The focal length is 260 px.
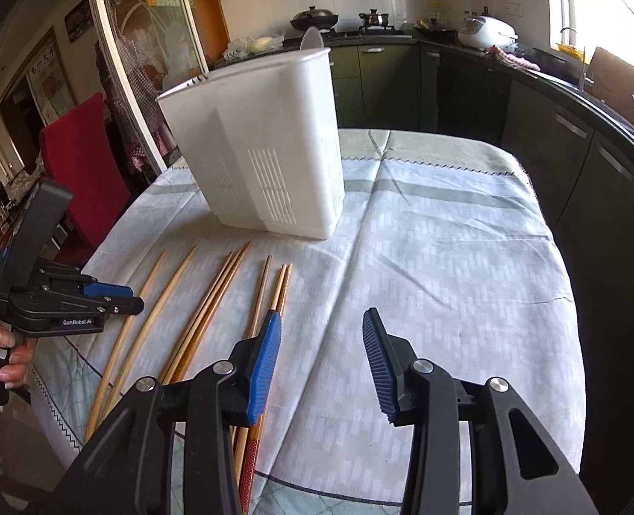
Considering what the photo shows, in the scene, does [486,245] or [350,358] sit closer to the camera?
[350,358]

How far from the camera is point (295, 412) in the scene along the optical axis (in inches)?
5.82

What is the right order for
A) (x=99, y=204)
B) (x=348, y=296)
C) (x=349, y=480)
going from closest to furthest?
1. (x=349, y=480)
2. (x=348, y=296)
3. (x=99, y=204)

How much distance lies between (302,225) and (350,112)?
160.2cm

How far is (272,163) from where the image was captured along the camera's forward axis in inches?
7.23

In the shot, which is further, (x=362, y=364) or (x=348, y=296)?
(x=348, y=296)

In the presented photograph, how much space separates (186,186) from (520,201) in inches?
18.06

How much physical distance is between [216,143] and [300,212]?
3.56 inches

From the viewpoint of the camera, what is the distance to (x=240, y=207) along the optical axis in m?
0.24

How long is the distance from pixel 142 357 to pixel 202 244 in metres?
0.14

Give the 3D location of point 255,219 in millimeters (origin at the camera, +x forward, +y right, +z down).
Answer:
(249, -59, -37)

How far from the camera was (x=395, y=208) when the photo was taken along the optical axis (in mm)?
251

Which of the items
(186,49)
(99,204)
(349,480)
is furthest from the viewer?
(186,49)

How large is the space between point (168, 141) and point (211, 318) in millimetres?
1217

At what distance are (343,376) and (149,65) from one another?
1.18m

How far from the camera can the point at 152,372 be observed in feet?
0.58

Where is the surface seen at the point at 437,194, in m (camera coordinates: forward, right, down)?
(0.257, 0.130, -0.067)

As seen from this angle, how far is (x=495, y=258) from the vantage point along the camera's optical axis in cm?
19.4

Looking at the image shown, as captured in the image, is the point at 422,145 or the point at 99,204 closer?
the point at 422,145

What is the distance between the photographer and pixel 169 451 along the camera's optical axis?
5.0cm

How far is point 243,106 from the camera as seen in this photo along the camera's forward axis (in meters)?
0.15

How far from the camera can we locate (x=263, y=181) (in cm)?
20.1

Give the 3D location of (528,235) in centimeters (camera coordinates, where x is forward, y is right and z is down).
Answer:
(20.0, 21.1, -2.1)
